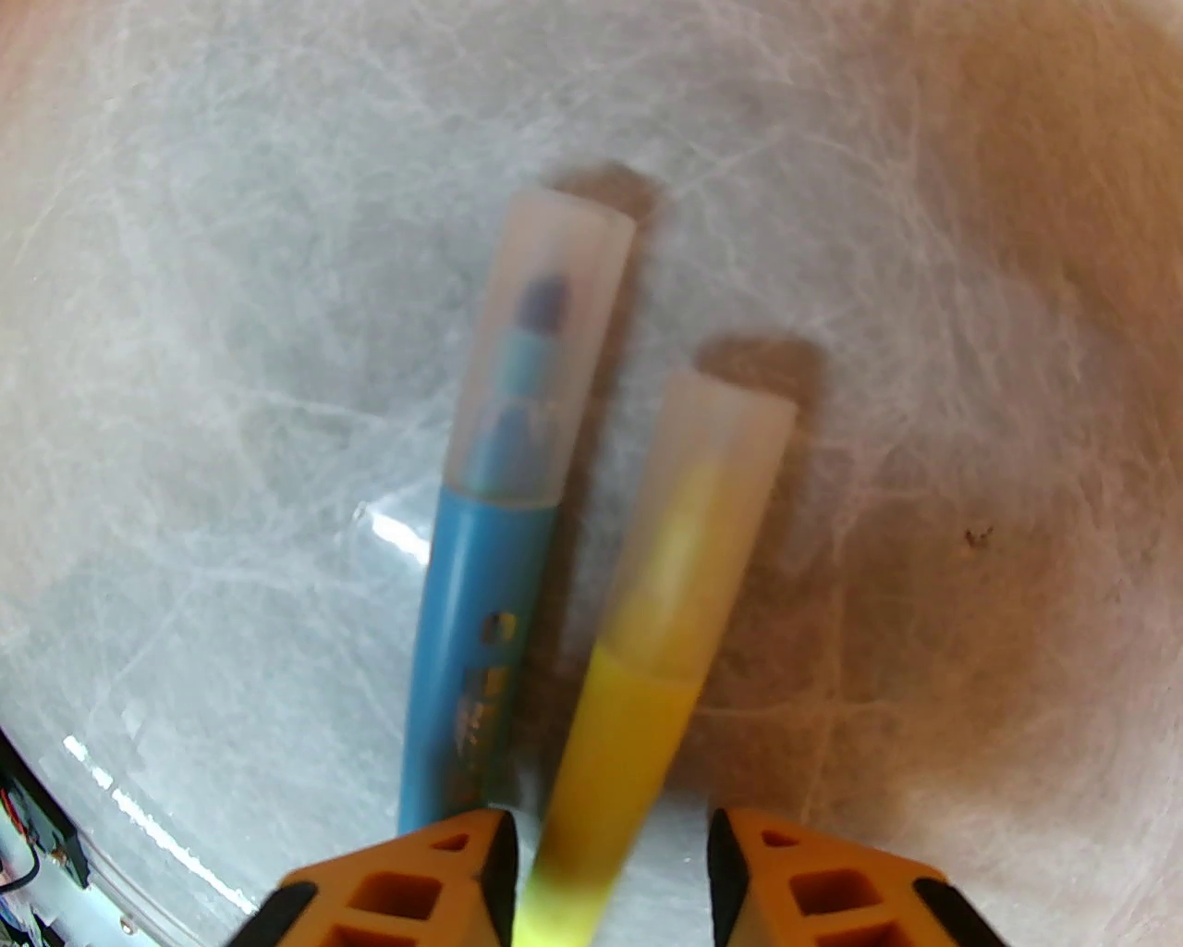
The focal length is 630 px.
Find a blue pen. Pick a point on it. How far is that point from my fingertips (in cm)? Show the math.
Where the fingertips would meet: pixel (612, 817), depth ~ 9.0 cm
Blue pen: pixel (565, 248), depth ~ 7.3 cm
Ahead = object depth - fingertip depth = 7.3 - 9.0 = -1.7 cm
Right of the fingertips ~ -0.6 cm
Down from the fingertips ~ -8.2 cm
Straight-line distance = sqrt(ahead**2 + right**2 + down**2) = sqrt((-1.7)**2 + (-0.6)**2 + (-8.2)**2) = 8.4 cm
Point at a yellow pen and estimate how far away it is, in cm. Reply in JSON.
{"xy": [721, 442], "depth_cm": 6.8}
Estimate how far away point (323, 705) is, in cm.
10.1
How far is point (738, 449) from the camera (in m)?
0.07
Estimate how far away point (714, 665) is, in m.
0.09
